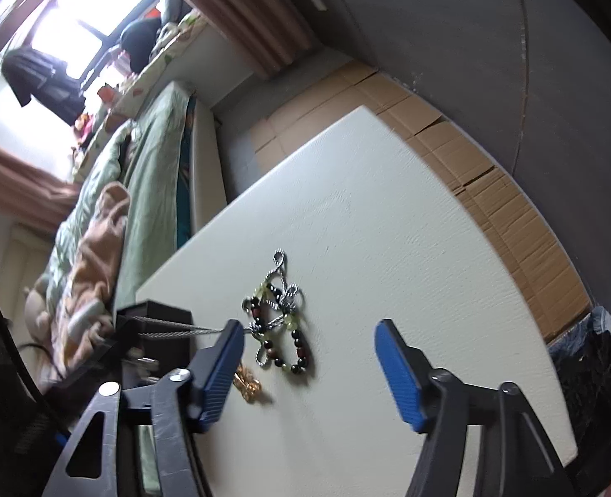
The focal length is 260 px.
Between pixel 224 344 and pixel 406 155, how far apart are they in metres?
0.191

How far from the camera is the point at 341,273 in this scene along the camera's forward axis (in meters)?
0.191

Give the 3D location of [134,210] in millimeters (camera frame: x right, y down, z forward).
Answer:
(-422, -99, 528)

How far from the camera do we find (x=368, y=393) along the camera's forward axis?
0.148m

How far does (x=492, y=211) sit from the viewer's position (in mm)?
516

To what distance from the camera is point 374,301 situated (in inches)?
6.70

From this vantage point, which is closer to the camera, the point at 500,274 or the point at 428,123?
the point at 500,274

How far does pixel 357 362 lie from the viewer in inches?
6.33

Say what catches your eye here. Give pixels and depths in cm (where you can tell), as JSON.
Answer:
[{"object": "twisted silver chain", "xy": [280, 264]}, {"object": "gold butterfly brooch", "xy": [247, 383], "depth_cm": 19.8}]

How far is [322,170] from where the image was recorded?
23.7 cm

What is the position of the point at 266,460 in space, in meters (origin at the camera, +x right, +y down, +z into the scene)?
(-0.034, 0.178, 0.161)

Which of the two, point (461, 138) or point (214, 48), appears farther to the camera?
point (214, 48)

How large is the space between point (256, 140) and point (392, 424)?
4.050 feet

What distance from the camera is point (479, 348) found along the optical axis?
0.120 m

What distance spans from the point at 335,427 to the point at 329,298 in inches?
3.84

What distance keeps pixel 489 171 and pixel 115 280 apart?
96.0 centimetres

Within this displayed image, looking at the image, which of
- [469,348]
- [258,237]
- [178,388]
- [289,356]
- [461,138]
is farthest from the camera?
[461,138]

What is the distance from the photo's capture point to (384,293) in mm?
168
